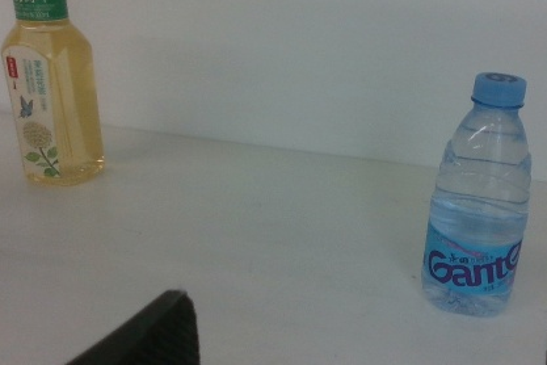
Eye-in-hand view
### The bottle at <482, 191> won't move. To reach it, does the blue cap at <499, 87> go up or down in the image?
down

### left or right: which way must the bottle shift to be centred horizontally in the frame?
left

